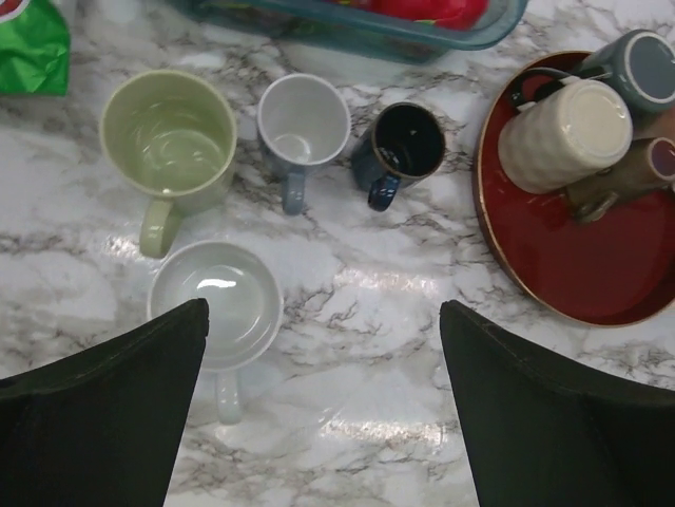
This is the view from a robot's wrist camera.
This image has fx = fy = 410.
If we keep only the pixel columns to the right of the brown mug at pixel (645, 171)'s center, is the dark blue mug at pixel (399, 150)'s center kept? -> no
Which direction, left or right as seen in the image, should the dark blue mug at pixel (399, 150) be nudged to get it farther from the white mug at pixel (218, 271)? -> right
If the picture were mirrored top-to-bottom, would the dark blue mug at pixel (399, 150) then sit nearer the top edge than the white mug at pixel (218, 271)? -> no
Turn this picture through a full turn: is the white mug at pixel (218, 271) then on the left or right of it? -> left
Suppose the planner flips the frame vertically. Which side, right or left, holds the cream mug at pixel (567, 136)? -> right
